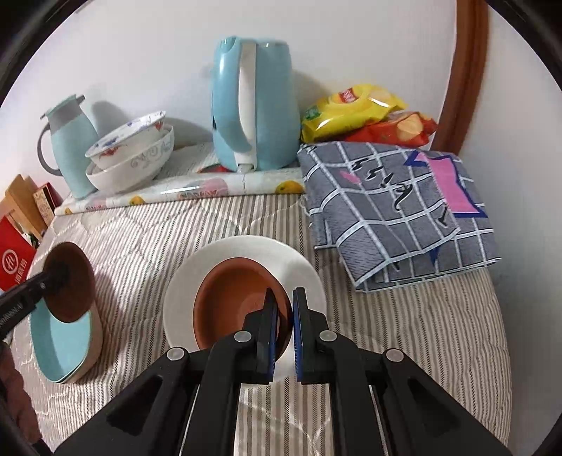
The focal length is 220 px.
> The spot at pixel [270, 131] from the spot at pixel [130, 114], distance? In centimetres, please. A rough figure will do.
roughly 36 cm
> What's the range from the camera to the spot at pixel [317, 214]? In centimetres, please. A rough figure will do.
roughly 24 cm
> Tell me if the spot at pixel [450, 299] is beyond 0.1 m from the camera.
yes
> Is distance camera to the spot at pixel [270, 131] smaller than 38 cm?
yes
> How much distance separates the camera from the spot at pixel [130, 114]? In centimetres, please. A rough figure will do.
roughly 33 cm
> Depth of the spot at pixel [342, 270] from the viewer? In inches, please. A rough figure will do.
roughly 9 in
